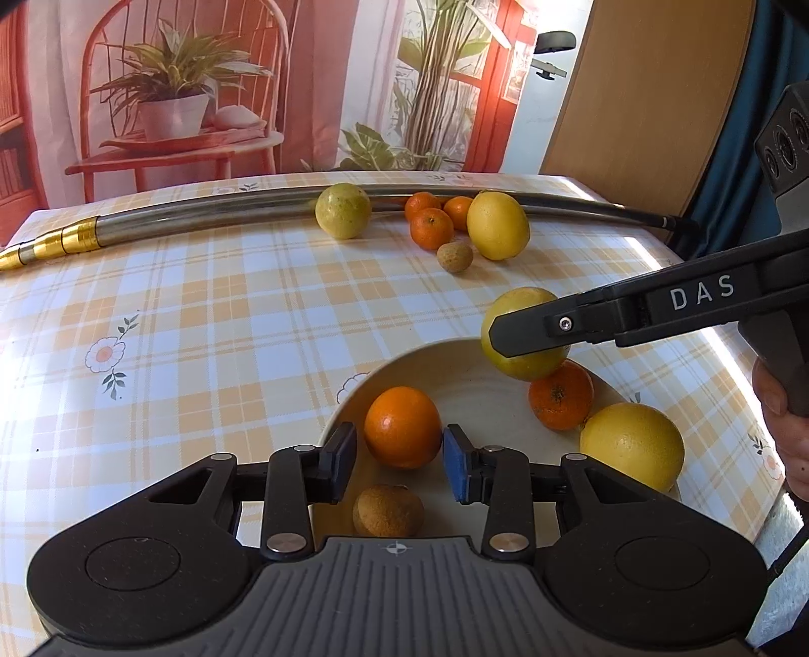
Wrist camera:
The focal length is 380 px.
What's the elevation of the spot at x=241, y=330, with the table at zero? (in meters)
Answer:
0.000
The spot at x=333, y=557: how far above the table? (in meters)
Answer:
0.104
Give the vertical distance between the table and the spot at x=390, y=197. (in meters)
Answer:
0.021
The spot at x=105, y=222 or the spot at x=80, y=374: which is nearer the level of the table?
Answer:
spot at x=80, y=374
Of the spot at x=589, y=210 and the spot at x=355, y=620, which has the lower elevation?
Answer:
spot at x=589, y=210
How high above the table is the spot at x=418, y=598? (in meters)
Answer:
0.111
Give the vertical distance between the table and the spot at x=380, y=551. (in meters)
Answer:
0.104
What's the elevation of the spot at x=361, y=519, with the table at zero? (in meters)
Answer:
0.021
